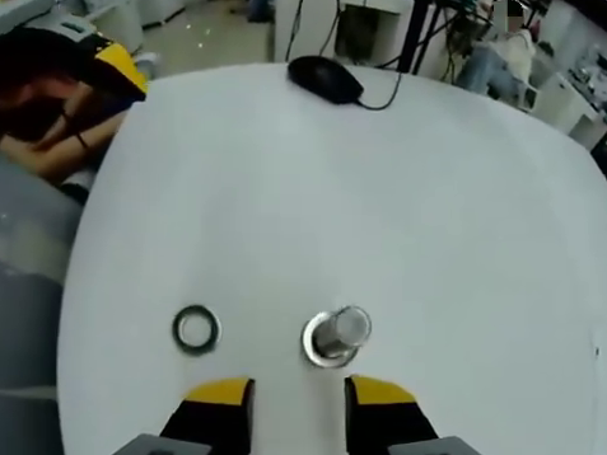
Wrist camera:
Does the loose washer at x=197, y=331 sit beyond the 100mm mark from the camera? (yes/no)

yes

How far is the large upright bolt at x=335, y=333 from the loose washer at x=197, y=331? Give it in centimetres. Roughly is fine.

10cm

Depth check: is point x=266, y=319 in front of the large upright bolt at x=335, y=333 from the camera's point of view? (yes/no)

no

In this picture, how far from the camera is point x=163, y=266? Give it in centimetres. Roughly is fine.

19cm

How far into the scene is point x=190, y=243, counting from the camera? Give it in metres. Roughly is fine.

0.20m

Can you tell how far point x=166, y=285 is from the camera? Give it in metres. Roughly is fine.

0.18m

